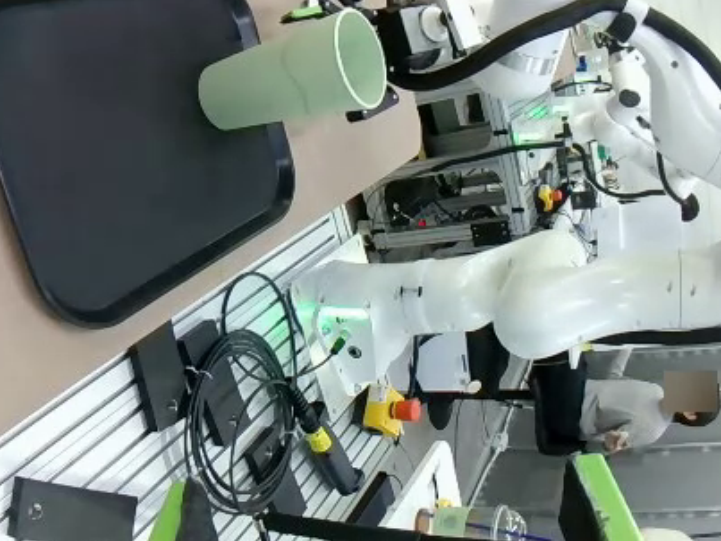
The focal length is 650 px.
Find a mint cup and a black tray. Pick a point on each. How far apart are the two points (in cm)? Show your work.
Mint cup: at (324, 68), depth ≈ 50.5 cm
Black tray: at (129, 194), depth ≈ 50.6 cm
Difference across the image ≈ 18.8 cm
Depth difference = 50.6 - 50.5 = 0.1 cm
Total distance = sqrt(difference across the image^2 + depth difference^2) = sqrt(18.8^2 + 0.1^2) = 18.8 cm
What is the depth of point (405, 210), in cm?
293.0
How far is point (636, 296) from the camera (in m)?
0.733
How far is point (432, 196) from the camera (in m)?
2.911
